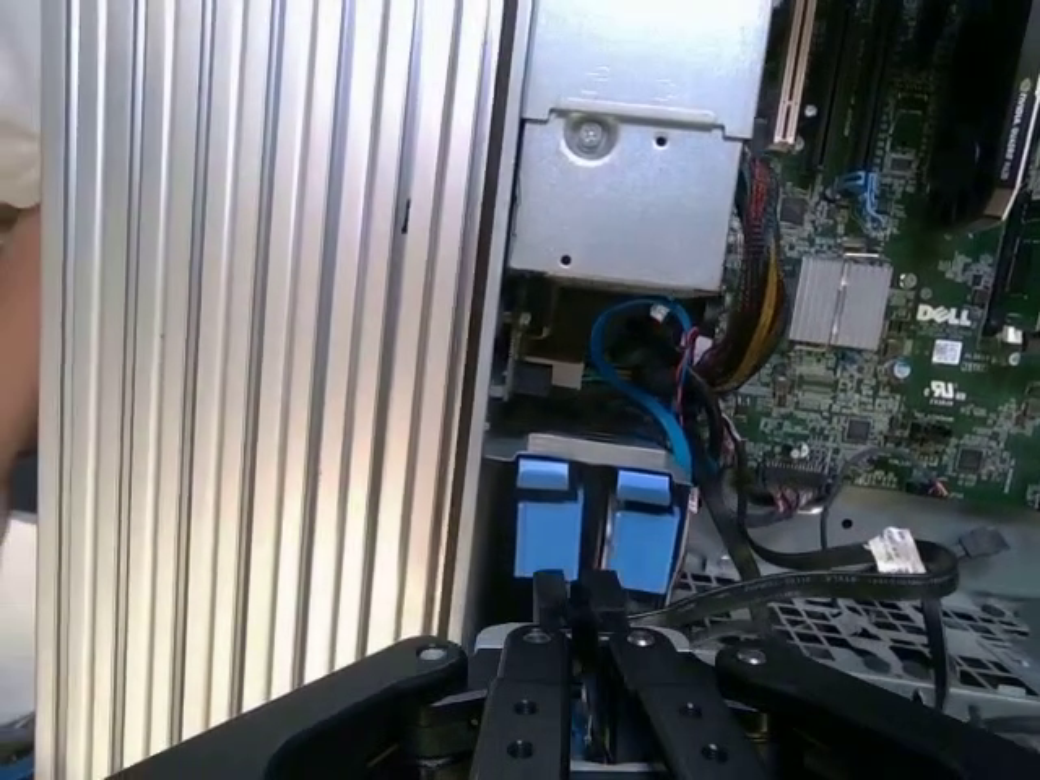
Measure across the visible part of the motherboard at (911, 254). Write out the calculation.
Real size ≈ 19.6 cm
Edges: (888, 444), (939, 36)
Size in pixels = sqrt((939 - 888)^2 + (444 - 36)^2) = 411 px
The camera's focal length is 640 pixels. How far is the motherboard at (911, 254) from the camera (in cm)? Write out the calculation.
Distance from the camera = focal length * real size / size in pixels = 640 * 19.6 / 411 = 30.5 cm
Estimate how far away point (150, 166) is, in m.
0.366
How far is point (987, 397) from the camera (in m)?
0.320
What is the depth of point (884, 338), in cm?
32.0
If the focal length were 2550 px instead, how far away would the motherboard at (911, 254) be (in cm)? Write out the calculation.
Distance from the camera = focal length * real size / size in pixels = 2550 * 19.6 / 411 = 121.6 cm
